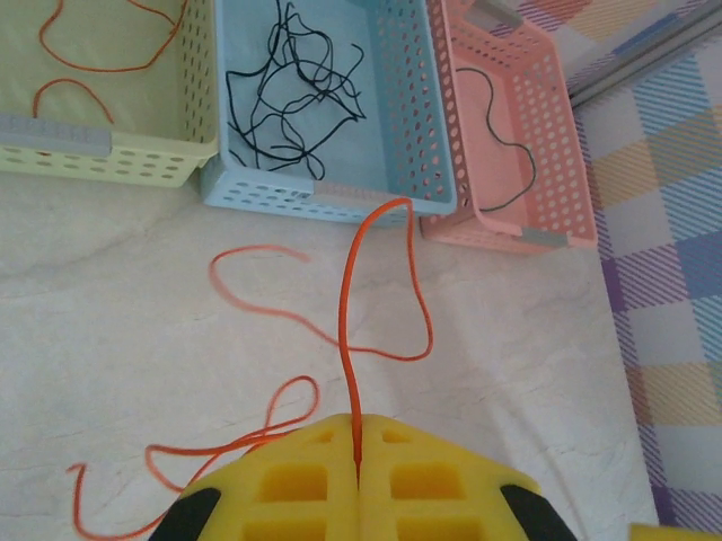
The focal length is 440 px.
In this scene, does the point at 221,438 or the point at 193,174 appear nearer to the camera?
the point at 221,438

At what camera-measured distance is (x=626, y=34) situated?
65.6 cm

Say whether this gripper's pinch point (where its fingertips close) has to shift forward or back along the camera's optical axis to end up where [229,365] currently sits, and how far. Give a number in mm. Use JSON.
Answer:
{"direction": "forward", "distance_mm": 237}

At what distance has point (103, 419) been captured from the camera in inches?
10.96

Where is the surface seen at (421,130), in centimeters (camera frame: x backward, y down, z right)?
(-42.4, -13.6, 6.4)

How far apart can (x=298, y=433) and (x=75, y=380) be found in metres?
0.26

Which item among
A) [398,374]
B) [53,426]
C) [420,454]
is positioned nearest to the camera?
[420,454]

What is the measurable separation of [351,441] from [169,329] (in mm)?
270

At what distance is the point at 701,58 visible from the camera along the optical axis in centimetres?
63.9

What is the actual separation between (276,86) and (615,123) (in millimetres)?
609

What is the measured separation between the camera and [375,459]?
2.82 inches

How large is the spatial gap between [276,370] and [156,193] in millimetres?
163

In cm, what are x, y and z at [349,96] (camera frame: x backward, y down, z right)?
(-45.8, -18.2, -0.6)

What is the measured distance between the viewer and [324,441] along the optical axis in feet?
0.26

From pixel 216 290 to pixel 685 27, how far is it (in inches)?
29.40

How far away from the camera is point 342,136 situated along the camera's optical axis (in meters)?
0.44

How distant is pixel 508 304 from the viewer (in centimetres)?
52.4

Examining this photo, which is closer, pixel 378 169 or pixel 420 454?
pixel 420 454

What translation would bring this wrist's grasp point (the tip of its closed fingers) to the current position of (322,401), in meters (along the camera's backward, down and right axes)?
(-0.270, 0.071, -0.027)

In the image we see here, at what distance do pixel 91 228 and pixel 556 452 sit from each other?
1.703 feet

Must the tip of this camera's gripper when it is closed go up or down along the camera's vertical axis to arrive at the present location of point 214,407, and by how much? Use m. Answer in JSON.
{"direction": "down", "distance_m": 0.062}

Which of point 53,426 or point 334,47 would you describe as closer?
point 53,426

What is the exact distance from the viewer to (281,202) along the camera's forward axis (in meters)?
0.35

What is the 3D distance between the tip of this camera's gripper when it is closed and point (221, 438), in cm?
25.5

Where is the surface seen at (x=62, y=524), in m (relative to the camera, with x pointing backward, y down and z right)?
(-0.255, 0.147, -0.170)

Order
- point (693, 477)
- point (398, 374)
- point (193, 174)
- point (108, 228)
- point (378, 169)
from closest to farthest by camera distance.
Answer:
point (108, 228)
point (193, 174)
point (398, 374)
point (378, 169)
point (693, 477)

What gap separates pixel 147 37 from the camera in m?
0.35
